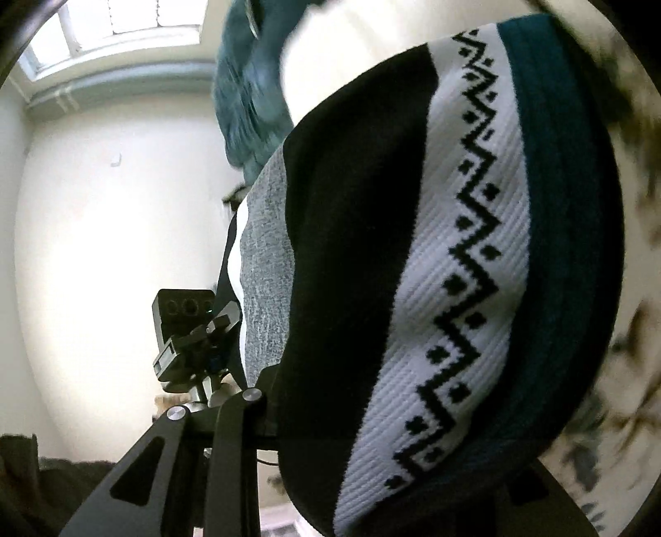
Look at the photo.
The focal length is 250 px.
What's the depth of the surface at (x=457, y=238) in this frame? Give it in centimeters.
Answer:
roughly 4.9 centimeters
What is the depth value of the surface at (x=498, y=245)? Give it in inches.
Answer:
roughly 1.8 inches
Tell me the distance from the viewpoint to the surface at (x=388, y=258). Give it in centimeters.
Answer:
roughly 5.7 centimeters
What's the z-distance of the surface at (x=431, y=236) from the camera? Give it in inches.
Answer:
roughly 2.0 inches
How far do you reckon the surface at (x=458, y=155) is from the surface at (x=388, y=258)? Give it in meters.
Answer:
roughly 0.030 meters
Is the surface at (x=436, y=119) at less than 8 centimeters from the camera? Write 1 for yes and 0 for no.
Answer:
1
